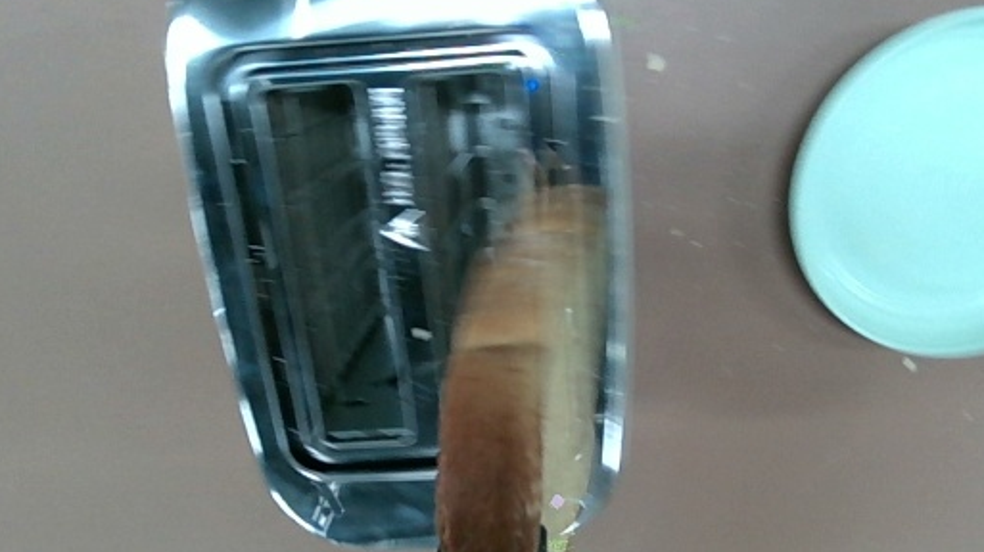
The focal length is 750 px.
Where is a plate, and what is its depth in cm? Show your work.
Location: (969, 183)
Opposite edges: (968, 10), (968, 355)
Apparent size = 355 - 10 = 345 px
Actual size: about 20.2 cm
Distance = focal length * actual size / apparent size = 750 * 20.2 / 345 = 43.9 cm
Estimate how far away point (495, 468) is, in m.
0.12
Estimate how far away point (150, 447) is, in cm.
50.5
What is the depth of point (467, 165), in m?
0.27
